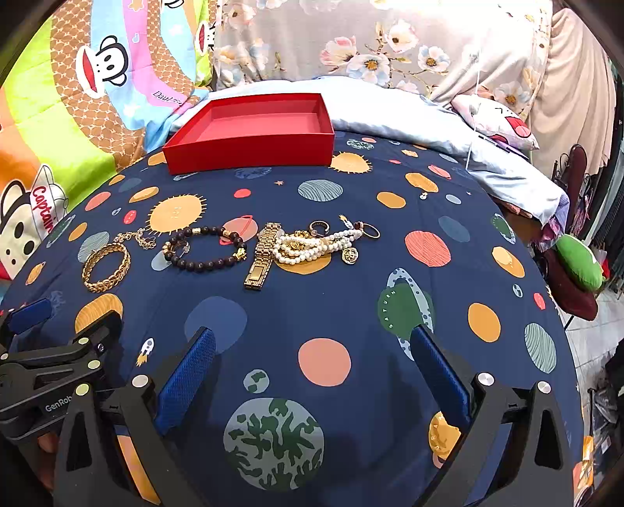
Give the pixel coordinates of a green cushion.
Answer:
(578, 263)

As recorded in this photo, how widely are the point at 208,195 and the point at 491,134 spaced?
1.094 m

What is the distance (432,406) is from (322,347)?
0.076m

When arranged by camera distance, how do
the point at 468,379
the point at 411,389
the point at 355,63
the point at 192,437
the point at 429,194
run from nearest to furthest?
the point at 468,379, the point at 192,437, the point at 411,389, the point at 429,194, the point at 355,63

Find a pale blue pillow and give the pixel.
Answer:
(390, 113)

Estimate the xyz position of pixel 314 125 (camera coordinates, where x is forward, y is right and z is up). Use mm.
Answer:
(409, 2, 262)

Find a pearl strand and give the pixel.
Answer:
[312,245]

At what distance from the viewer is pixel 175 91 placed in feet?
1.712

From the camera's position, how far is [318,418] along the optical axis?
0.105 metres

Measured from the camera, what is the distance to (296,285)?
168mm

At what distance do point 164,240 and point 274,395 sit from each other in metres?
0.172

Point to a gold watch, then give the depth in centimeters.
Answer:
(261,256), 17.9 centimeters

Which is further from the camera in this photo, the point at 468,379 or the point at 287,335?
the point at 287,335

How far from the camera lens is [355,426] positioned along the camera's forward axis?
10.2 cm

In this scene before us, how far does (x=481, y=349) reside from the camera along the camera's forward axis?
13.2 centimetres

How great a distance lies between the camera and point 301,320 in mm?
148

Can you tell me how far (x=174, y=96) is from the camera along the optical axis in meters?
0.510

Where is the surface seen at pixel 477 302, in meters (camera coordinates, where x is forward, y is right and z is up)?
(0.161, 0.132, -0.032)

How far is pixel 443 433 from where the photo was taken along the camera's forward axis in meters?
0.095

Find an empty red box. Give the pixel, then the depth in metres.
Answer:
(249,150), 0.283 metres

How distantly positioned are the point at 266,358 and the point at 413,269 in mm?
131

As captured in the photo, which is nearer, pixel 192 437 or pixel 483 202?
pixel 192 437

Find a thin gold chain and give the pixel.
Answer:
[140,238]
